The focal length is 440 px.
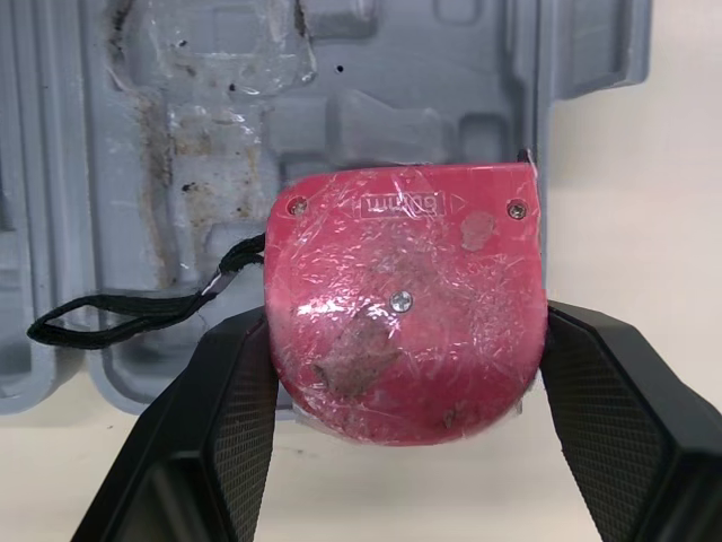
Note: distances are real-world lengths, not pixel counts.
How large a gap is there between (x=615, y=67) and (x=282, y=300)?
3.73 inches

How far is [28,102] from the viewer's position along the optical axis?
0.119 meters

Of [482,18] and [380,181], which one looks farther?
[482,18]

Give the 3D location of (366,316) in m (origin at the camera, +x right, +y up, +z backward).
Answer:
(0.000, -0.009, -0.087)

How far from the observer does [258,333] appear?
85 millimetres

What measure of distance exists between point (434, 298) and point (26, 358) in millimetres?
119

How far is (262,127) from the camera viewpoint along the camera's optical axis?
0.127 m

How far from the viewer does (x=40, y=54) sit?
11.7 centimetres

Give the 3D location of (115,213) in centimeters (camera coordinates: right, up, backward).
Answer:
(-7.1, 1.7, -12.5)

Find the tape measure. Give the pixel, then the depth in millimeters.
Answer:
(402, 300), 87 millimeters

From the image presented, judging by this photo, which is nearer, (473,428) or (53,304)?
(473,428)

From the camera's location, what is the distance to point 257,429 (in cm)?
8.0

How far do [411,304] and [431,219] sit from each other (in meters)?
0.018

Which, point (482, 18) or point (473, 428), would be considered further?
point (482, 18)

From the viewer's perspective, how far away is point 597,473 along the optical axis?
0.074m

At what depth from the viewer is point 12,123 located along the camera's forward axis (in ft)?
0.395

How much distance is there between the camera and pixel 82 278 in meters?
0.122

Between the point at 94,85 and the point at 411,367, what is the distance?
0.114 m
